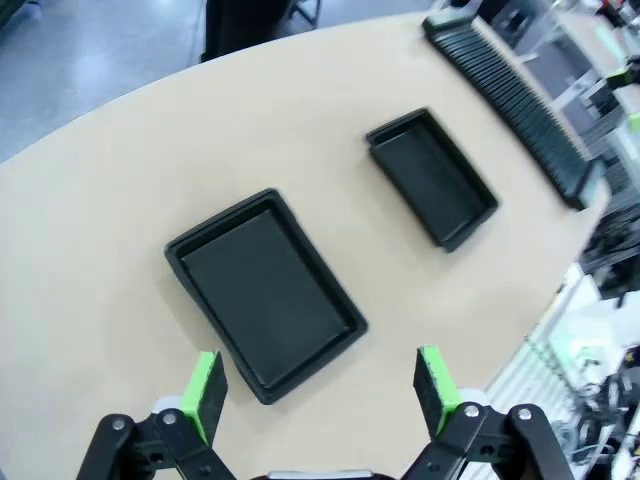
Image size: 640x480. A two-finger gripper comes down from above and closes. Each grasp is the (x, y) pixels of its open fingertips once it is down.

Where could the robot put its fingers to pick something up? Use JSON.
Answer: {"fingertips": [[203, 334], [230, 317]]}

